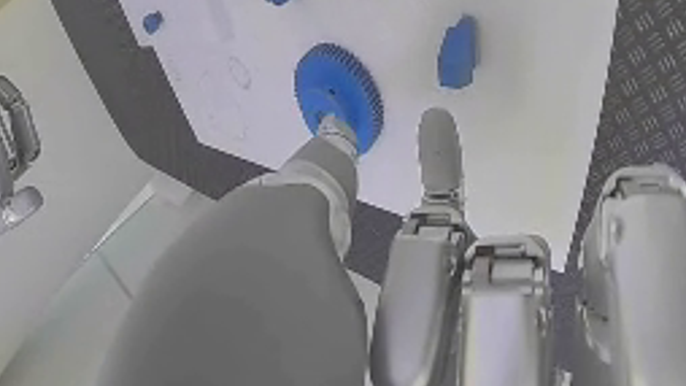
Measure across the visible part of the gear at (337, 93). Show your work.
Actual span ≈ 5.4 cm
Opposite edges: (296, 73), (383, 116)
Apparent span = √((383 − 296)² + (116 − 73)²) = 97 px
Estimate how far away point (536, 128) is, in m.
0.154
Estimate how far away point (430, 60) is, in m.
0.164
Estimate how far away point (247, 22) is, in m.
0.212
